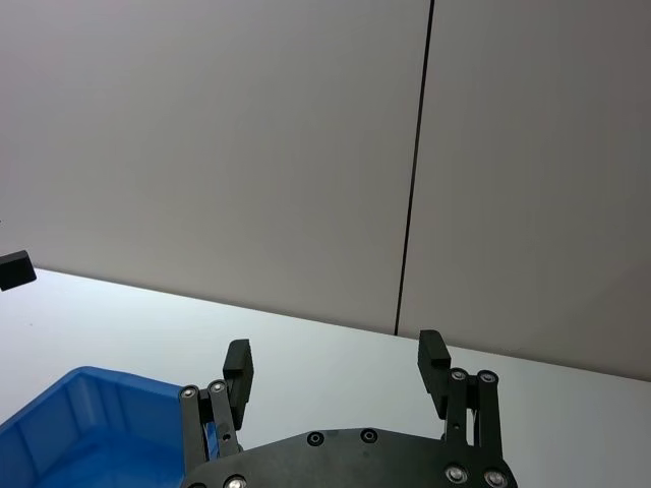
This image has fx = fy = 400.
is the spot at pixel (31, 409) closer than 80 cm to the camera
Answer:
yep
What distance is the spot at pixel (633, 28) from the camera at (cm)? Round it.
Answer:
37 cm
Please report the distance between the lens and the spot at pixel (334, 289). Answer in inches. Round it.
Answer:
23 in
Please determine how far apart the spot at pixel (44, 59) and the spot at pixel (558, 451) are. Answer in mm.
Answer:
818 mm
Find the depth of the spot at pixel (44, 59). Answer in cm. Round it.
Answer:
58 cm
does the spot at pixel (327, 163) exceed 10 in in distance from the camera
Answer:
yep
